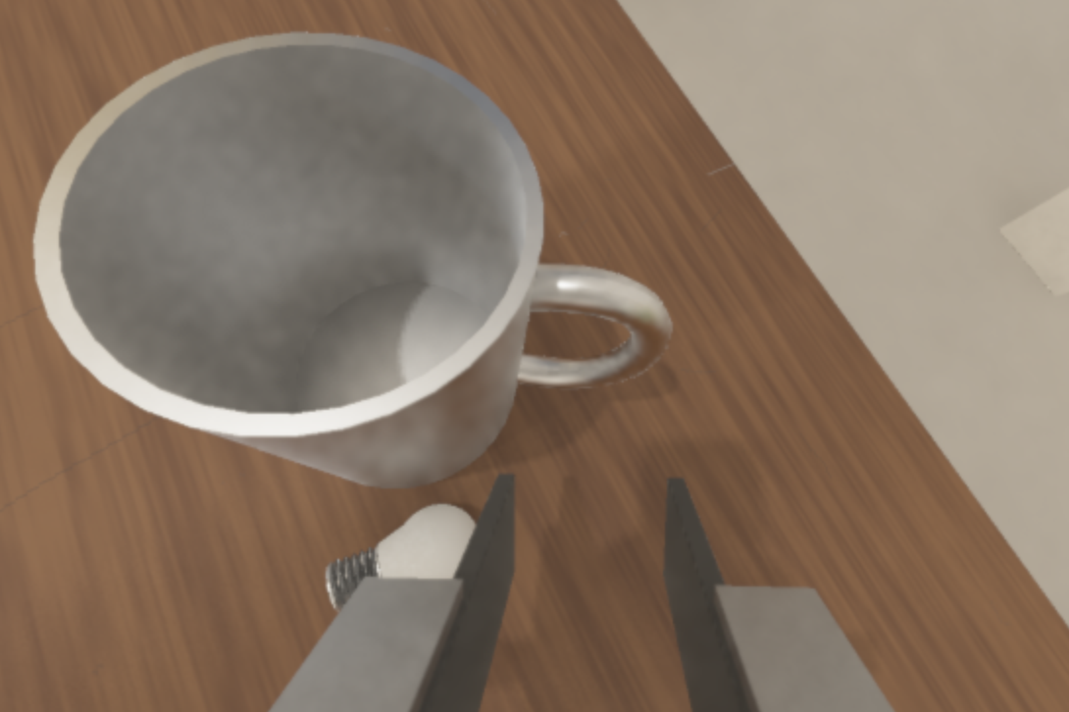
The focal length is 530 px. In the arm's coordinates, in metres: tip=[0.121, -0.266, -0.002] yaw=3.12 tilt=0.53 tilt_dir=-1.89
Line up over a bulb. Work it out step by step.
Bulb: at (407, 552)
Going straight down, the gripper lands at: (557, 525)
Offset right in the image: about -0.044 m
Offset up in the image: about -0.008 m
Image right, in the arm's axes = (cos(yaw), sin(yaw)) = (cos(3.12), sin(3.12)) = (-1.000, 0.022)
Image up, in the arm's axes = (-sin(yaw), cos(yaw)) = (-0.022, -1.000)
Move = offset right * image right + offset up * image up = -0.044 * (-1.000, 0.022) + (-0.008) * (-0.022, -1.000) = (0.044, 0.007) m
Goal = tip + move = (0.121, -0.266) + (0.044, 0.007) = (0.165, -0.259) m
Length of the move = sqrt(0.044^2 + 0.007^2) = 0.045 m
Lined up before moving (within 0.02 m)? 0.045 >= 0.02, so no
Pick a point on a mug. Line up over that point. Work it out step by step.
Mug: at (318, 257)
Going straight down, the gripper lands at: (557, 525)
Offset right in the image: about -0.080 m
Offset up in the image: about 0.072 m
Image right, in the arm's axes = (cos(yaw), sin(yaw)) = (cos(3.12), sin(3.12)) = (-1.000, 0.022)
Image up, in the arm's axes = (-sin(yaw), cos(yaw)) = (-0.022, -1.000)
Move = offset right * image right + offset up * image up = -0.080 * (-1.000, 0.022) + 0.072 * (-0.022, -1.000) = (0.078, -0.074) m
Goal = tip + move = (0.121, -0.266) + (0.078, -0.074) = (0.199, -0.340) m
Length of the move = sqrt(0.078^2 + (-0.074)^2) = 0.108 m
Lined up before moving (within 0.02 m)? 0.108 >= 0.02, so no
